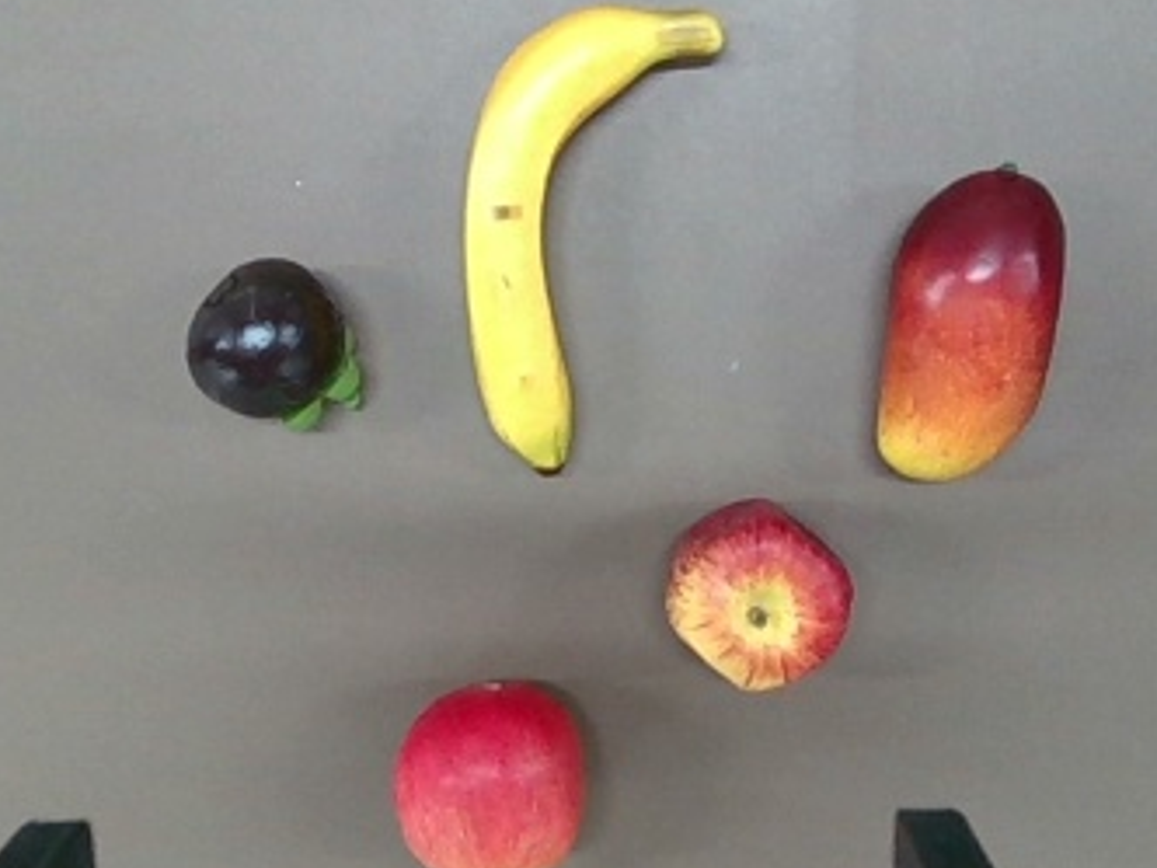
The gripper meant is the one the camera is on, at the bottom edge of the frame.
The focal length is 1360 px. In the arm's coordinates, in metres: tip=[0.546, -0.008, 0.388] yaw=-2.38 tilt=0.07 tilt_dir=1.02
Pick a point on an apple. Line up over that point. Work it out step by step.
Apple: at (761, 590)
Going straight down, the gripper lands at: (633, 383)
Gap right in the picture ≈ 0.049 m
Gap up in the picture ≈ -0.069 m
Picture right, in the arm's axes = (cos(yaw), sin(yaw)) = (cos(-2.38), sin(-2.38)) = (-0.724, -0.690)
Picture up, in the arm's axes = (-sin(yaw), cos(yaw)) = (0.690, -0.724)
Move = gap right × picture right + gap up × picture up = 0.049 × (-0.724, -0.690) + (-0.069) × (0.690, -0.724) = (-0.083, 0.016) m
Target = tip + move = (0.546, -0.008) + (-0.083, 0.016) = (0.463, 0.008) m
Length of the move = √((-0.083)² + 0.016²) = 0.085 m
Lined up already (within 0.02 m)? 0.085 ≥ 0.02, so no
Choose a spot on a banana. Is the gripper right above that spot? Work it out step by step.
Banana: at (590, 57)
Going straight down, the gripper lands at: (633, 383)
Gap right in the picture ≈ -0.014 m
Gap up in the picture ≈ 0.129 m
Picture right, in the arm's axes = (cos(yaw), sin(yaw)) = (cos(-2.38), sin(-2.38)) = (-0.724, -0.690)
Picture up, in the arm's axes = (-sin(yaw), cos(yaw)) = (0.690, -0.724)
Move = gap right × picture right + gap up × picture up = -0.014 × (-0.724, -0.690) + 0.129 × (0.690, -0.724) = (0.099, -0.084) m
Target = tip + move = (0.546, -0.008) + (0.099, -0.084) = (0.645, -0.092) m
Length of the move = √(0.099² + (-0.084)²) = 0.130 m
Lined up (within 0.02 m)? 0.130 ≥ 0.02, so no
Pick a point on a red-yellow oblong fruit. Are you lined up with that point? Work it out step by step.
Red-yellow oblong fruit: at (977, 277)
Going straight down, the gripper lands at: (633, 383)
Gap right in the picture ≈ 0.128 m
Gap up in the picture ≈ 0.045 m
Picture right, in the arm's axes = (cos(yaw), sin(yaw)) = (cos(-2.38), sin(-2.38)) = (-0.724, -0.690)
Picture up, in the arm's axes = (-sin(yaw), cos(yaw)) = (0.690, -0.724)
Move = gap right × picture right + gap up × picture up = 0.128 × (-0.724, -0.690) + 0.045 × (0.690, -0.724) = (-0.062, -0.121) m
Target = tip + move = (0.546, -0.008) + (-0.062, -0.121) = (0.484, -0.129) m
Length of the move = √((-0.062)² + (-0.121)²) = 0.136 m
Lined up (within 0.02 m)? 0.136 ≥ 0.02, so no
